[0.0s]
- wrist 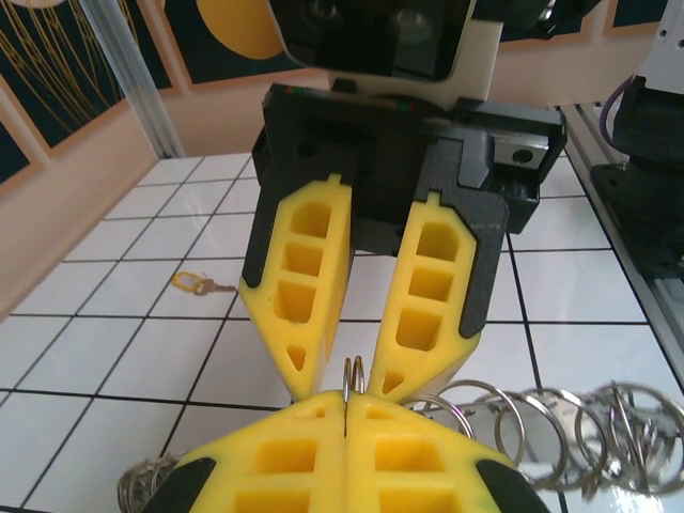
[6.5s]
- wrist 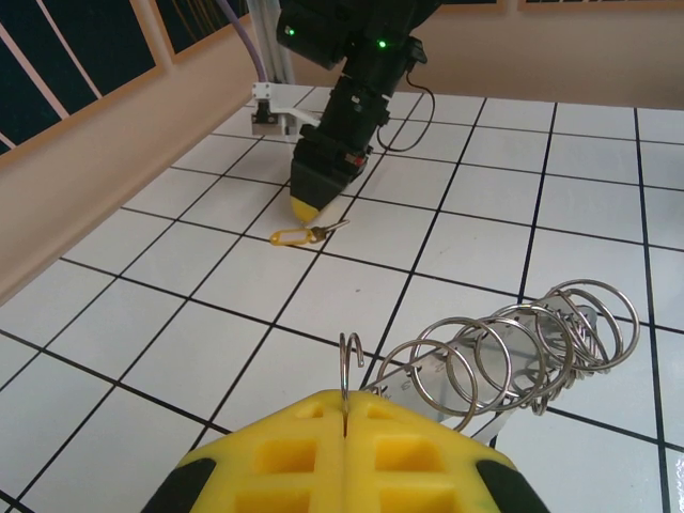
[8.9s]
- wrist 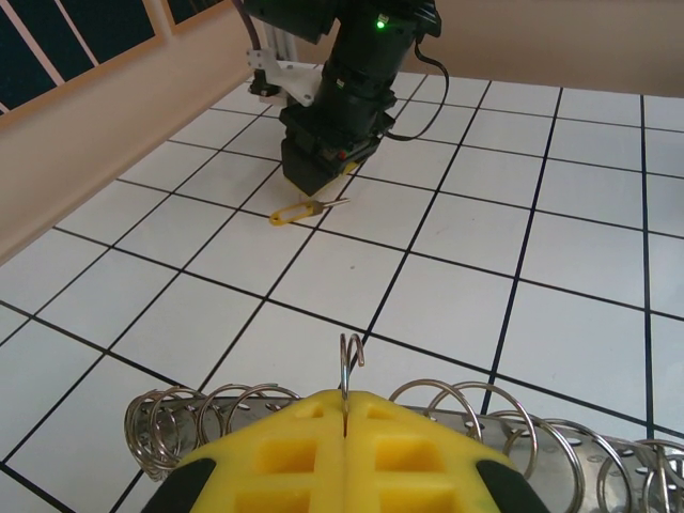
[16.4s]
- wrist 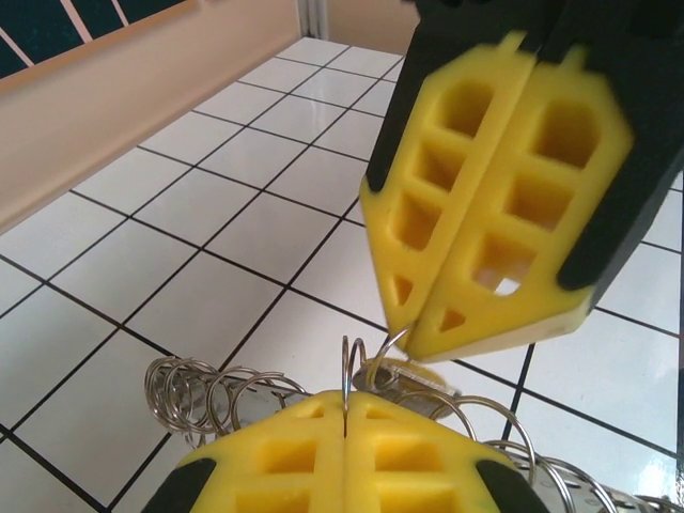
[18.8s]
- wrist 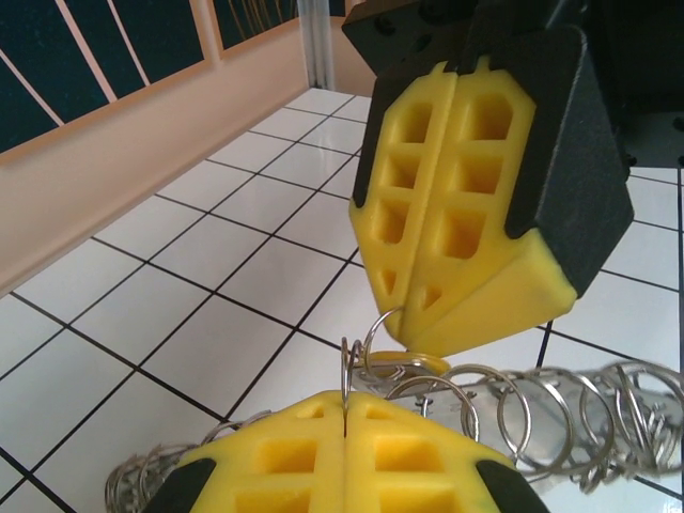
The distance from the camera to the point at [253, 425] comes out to 3.0 inches.
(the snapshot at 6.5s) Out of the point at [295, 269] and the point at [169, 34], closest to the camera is the point at [295, 269].
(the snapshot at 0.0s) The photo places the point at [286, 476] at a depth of 2.4 inches.
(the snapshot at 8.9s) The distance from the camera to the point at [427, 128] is 22.1 inches.
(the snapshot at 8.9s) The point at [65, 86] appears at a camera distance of 19.9 inches.
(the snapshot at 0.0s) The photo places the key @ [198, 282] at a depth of 19.8 inches.
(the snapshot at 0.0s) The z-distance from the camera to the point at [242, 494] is 2.3 inches.
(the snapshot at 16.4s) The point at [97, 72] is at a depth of 19.6 inches.
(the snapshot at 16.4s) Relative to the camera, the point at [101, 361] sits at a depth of 12.8 inches.
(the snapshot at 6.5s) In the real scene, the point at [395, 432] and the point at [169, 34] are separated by 28.0 inches, point to point.
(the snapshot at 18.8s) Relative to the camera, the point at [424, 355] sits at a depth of 3.9 inches.
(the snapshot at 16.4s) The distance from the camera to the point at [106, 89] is 20.3 inches.
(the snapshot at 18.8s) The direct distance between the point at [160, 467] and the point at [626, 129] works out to 13.3 inches.
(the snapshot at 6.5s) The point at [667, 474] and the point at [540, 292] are 6.1 inches apart.
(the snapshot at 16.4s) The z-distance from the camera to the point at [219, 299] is 14.3 inches.
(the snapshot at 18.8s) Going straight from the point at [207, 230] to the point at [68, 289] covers 6.2 inches.
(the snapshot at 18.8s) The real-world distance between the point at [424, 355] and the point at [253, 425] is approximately 1.7 inches.
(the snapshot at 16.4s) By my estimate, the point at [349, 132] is 21.1 inches from the camera.
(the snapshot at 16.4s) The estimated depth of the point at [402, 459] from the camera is 2.9 inches.
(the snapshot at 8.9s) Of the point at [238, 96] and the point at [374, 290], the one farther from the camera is the point at [238, 96].
